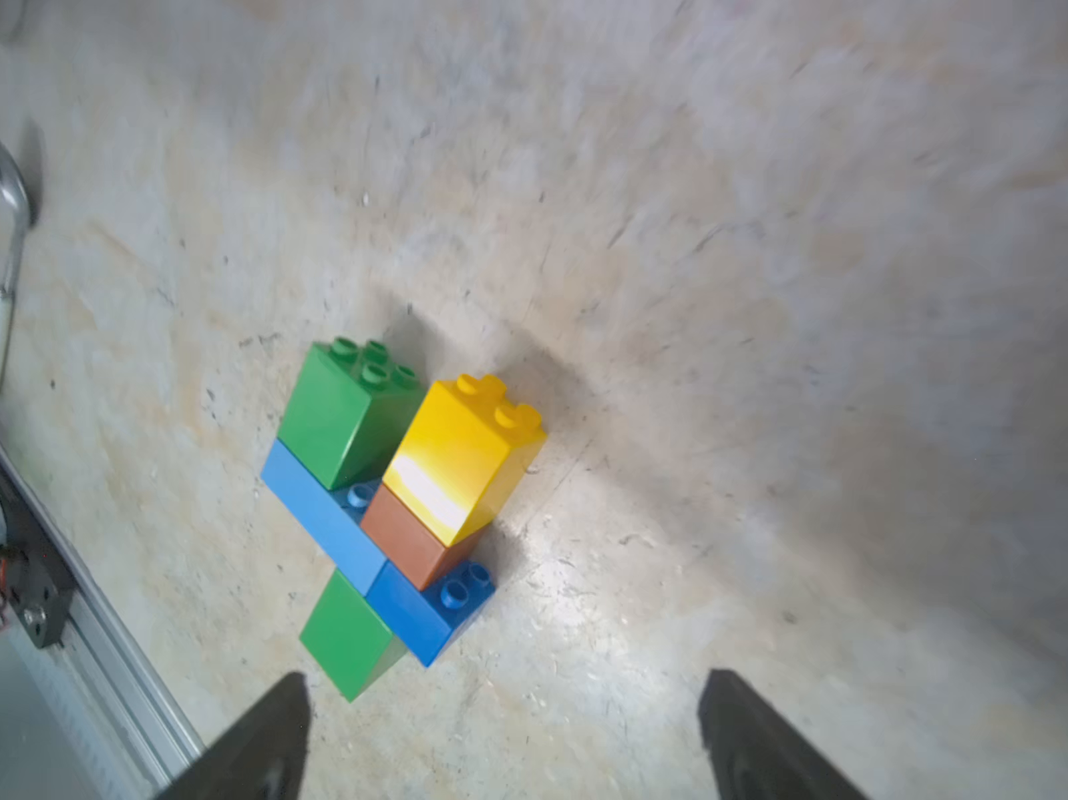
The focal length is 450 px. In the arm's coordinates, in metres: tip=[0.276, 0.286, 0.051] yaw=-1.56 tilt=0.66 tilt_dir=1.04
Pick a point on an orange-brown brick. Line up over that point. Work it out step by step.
Orange-brown brick: pixel (414, 547)
Going straight down, the gripper lands at: (599, 591)
Offset right in the picture ~ -0.042 m
Offset up in the picture ~ 0.013 m
Picture right, in the arm's axes = (cos(yaw), sin(yaw)) = (cos(-1.56), sin(-1.56)) = (0.011, -1.000)
Picture up, in the arm's axes = (-sin(yaw), cos(yaw)) = (1.000, 0.011)
Move = offset right * picture right + offset up * picture up = -0.042 * (0.011, -1.000) + 0.013 * (1.000, 0.011) = (0.013, 0.042) m
Goal = tip + move = (0.276, 0.286) + (0.013, 0.042) = (0.289, 0.328) m
Length of the move = sqrt(0.013**2 + 0.042**2) = 0.044 m
Lined up before the move (within 0.02 m)? 0.044 >= 0.02, so no
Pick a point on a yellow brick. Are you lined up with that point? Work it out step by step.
Yellow brick: pixel (463, 457)
Going straight down, the gripper lands at: (599, 591)
Offset right in the picture ~ -0.027 m
Offset up in the picture ~ 0.039 m
Picture right, in the arm's axes = (cos(yaw), sin(yaw)) = (cos(-1.56), sin(-1.56)) = (0.011, -1.000)
Picture up, in the arm's axes = (-sin(yaw), cos(yaw)) = (1.000, 0.011)
Move = offset right * picture right + offset up * picture up = -0.027 * (0.011, -1.000) + 0.039 * (1.000, 0.011) = (0.039, 0.027) m
Goal = tip + move = (0.276, 0.286) + (0.039, 0.027) = (0.315, 0.313) m
Length of the move = sqrt(0.039**2 + 0.027**2) = 0.047 m
Lined up (within 0.02 m)? 0.047 >= 0.02, so no
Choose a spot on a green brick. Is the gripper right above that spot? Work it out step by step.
Green brick: pixel (344, 408)
Going straight down, the gripper lands at: (599, 591)
Offset right in the picture ~ -0.066 m
Offset up in the picture ~ 0.049 m
Picture right, in the arm's axes = (cos(yaw), sin(yaw)) = (cos(-1.56), sin(-1.56)) = (0.011, -1.000)
Picture up, in the arm's axes = (-sin(yaw), cos(yaw)) = (1.000, 0.011)
Move = offset right * picture right + offset up * picture up = -0.066 * (0.011, -1.000) + 0.049 * (1.000, 0.011) = (0.048, 0.067) m
Goal = tip + move = (0.276, 0.286) + (0.048, 0.067) = (0.324, 0.353) m
Length of the move = sqrt(0.048**2 + 0.067**2) = 0.082 m
Lined up (within 0.02 m)? 0.082 >= 0.02, so no
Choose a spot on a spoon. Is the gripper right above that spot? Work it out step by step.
Spoon: pixel (11, 201)
Going straight down, the gripper lands at: (599, 591)
Offset right in the picture ~ -0.381 m
Offset up in the picture ~ 0.152 m
Picture right, in the arm's axes = (cos(yaw), sin(yaw)) = (cos(-1.56), sin(-1.56)) = (0.011, -1.000)
Picture up, in the arm's axes = (-sin(yaw), cos(yaw)) = (1.000, 0.011)
Move = offset right * picture right + offset up * picture up = -0.381 * (0.011, -1.000) + 0.152 * (1.000, 0.011) = (0.148, 0.383) m
Goal = tip + move = (0.276, 0.286) + (0.148, 0.383) = (0.424, 0.669) m
Length of the move = sqrt(0.148**2 + 0.383**2) = 0.411 m
Lined up (within 0.02 m)? 0.411 >= 0.02, so no
